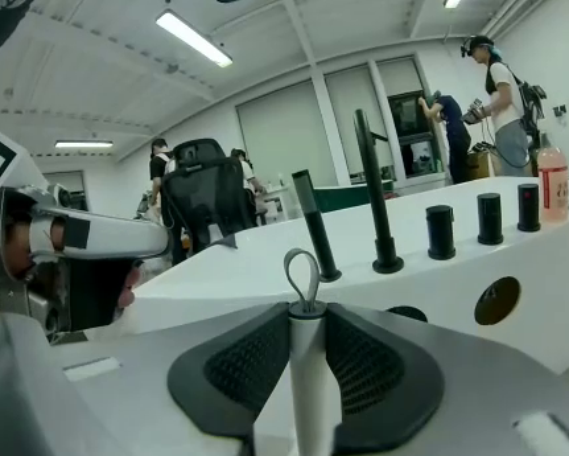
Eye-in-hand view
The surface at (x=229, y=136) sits 11.2 feet from the camera.
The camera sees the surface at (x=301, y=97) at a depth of 9.6 feet.
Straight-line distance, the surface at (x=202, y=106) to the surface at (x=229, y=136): 2.5 feet.
